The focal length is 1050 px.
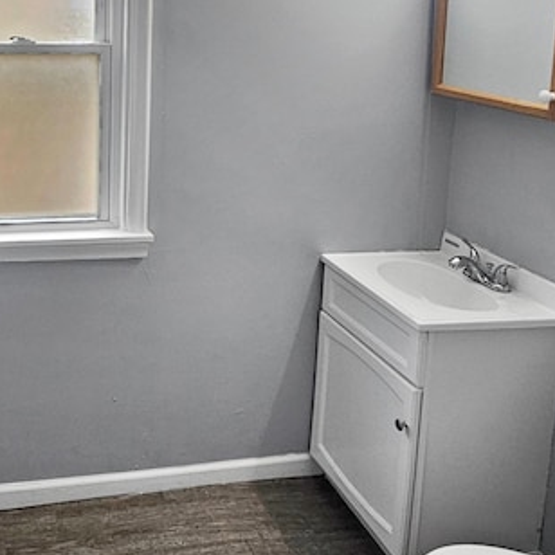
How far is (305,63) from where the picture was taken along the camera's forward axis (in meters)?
3.15

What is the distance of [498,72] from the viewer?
112 inches

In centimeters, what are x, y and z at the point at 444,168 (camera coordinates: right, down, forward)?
(52, -34, 337)

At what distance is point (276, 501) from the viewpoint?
3.33m

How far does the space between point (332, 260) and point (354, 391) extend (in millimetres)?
420

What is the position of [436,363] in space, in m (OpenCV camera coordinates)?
(0.40, 0.21, 2.69)

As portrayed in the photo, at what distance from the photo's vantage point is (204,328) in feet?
10.8

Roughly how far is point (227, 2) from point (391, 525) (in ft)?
5.02

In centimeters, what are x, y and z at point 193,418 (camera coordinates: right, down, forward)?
(-27, 45, 335)

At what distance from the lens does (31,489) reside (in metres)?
3.20

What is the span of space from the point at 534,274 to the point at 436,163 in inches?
22.7

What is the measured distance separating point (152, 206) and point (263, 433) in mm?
851

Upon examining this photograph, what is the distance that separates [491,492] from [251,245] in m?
1.01

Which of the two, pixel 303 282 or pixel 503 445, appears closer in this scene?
pixel 503 445

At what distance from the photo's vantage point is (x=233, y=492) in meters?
3.37

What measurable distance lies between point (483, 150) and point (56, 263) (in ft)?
4.29

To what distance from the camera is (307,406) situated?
11.4ft

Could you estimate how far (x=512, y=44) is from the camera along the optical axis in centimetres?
277

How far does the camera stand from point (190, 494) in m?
3.34
